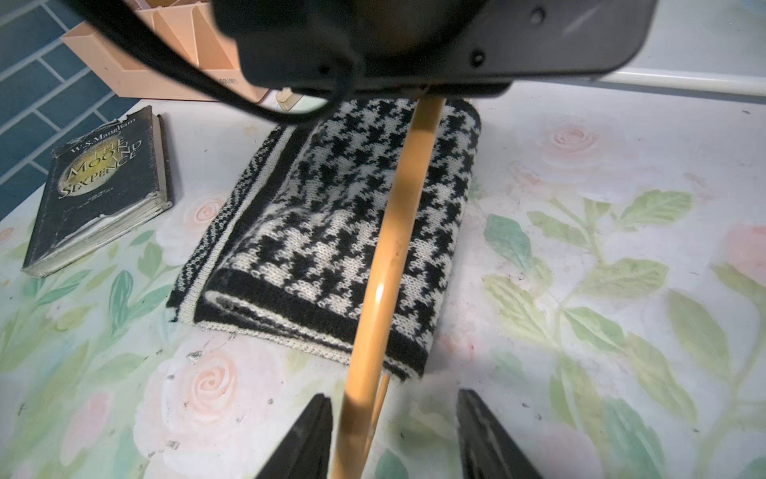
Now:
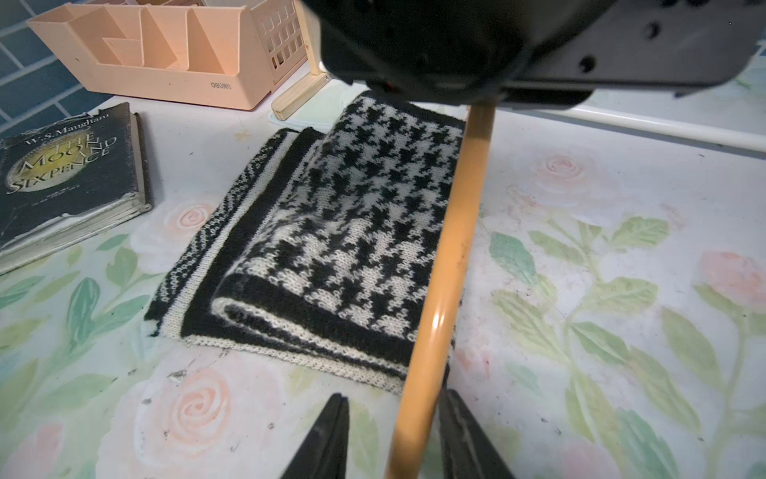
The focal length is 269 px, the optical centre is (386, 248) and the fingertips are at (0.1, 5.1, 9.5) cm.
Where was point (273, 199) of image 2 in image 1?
[273, 192]
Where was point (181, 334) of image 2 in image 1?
[194, 320]
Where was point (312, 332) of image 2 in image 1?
[291, 321]
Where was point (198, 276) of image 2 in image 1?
[208, 267]
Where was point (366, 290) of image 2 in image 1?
[346, 280]
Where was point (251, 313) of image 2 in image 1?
[237, 304]
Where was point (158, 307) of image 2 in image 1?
[176, 296]
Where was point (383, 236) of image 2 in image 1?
[367, 225]
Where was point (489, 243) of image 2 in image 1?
[484, 226]
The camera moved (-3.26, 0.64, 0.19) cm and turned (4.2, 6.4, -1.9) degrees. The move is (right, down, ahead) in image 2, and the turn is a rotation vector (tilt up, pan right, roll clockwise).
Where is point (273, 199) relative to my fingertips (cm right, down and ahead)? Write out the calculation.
In image 1: (273, 192)
Lens distortion: small
Without the rotation = (273, 192) rotated by (-4.2, -6.4, 1.9) degrees = (239, 205)
Disparity in x = 239 − 273 = -34 px
Pixels from centre = 239 − 386 = -147 px
Depth = (focal length × move right − pixels from centre × move ahead) ÷ disparity = (269 × (-3.26) − (-147) × 0.19) ÷ (-34) = (-876.94 − (-27.93)) ÷ (-34) = -849.01 ÷ (-34) = 25.0 cm
Right of the camera ≈ -10.6 cm
Down from the camera ≈ -4.2 cm
Offset = (right, down, depth) − fingertips = (-10.6, -4.2, 25.0) − (0.1, 5.1, 9.5) = (-10.7, -9.3, 15.5) cm
Between the fingers? no
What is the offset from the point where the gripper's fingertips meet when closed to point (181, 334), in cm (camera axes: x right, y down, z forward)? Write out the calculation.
In image 1: (194, 320)
Lens distortion: small
Without the rotation = (194, 320) rotated by (-4.2, -6.4, 1.9) degrees = (136, 342)
Disparity in x = 136 − 181 = -45 px
Pixels from centre = 136 − 386 = -250 px
Depth = (focal length × move right − pixels from centre × move ahead) ÷ disparity = (269 × (-3.26) − (-250) × 0.19) ÷ (-45) = (-876.94 − (-47.5)) ÷ (-45) = -829.44 ÷ (-45) = 18.4 cm
Right of the camera ≈ -14.1 cm
Down from the camera ≈ 5.4 cm
Offset = (right, down, depth) − fingertips = (-14.1, 5.4, 18.4) − (0.1, 5.1, 9.5) = (-14.2, 0.3, 8.9) cm
Between the fingers? no
